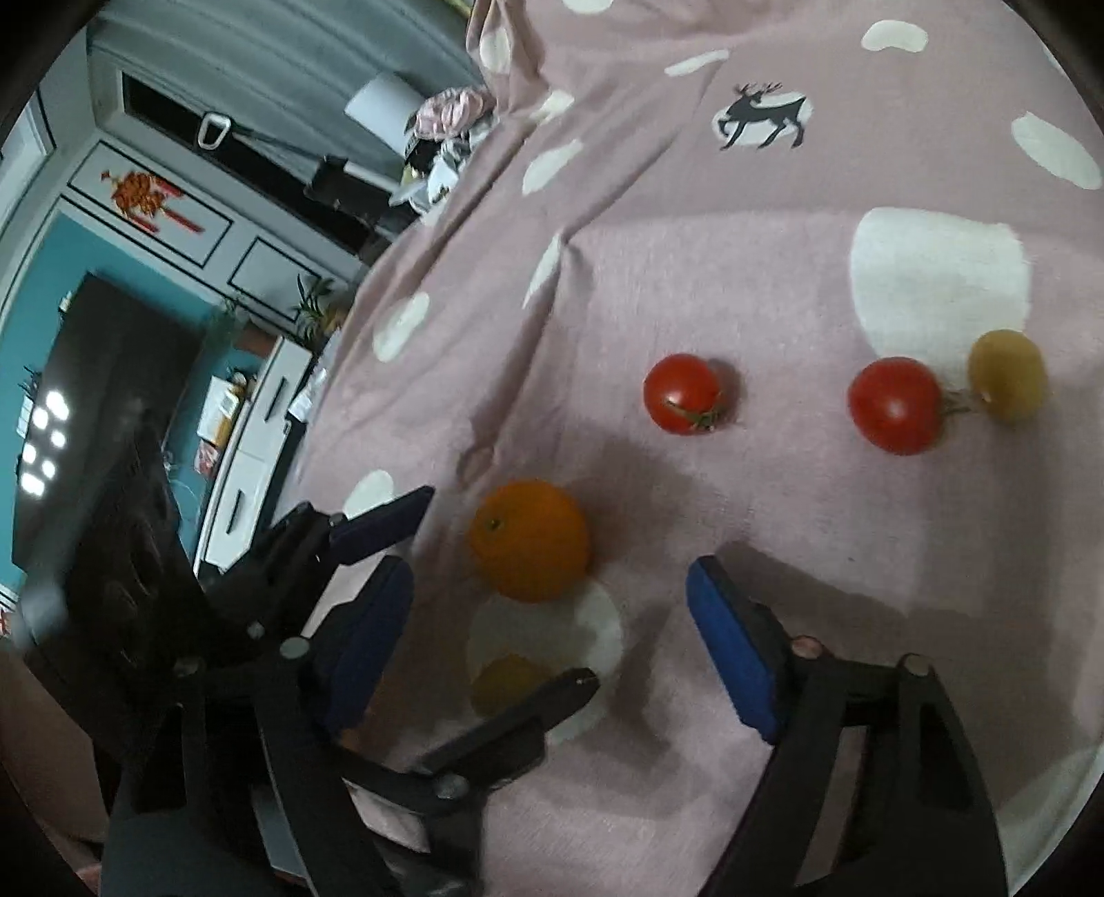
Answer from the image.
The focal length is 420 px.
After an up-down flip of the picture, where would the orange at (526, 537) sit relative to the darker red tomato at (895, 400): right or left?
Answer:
left
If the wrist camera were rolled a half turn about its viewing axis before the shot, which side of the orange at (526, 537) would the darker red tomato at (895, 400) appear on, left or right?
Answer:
left
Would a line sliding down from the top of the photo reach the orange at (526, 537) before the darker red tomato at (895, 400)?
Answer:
no
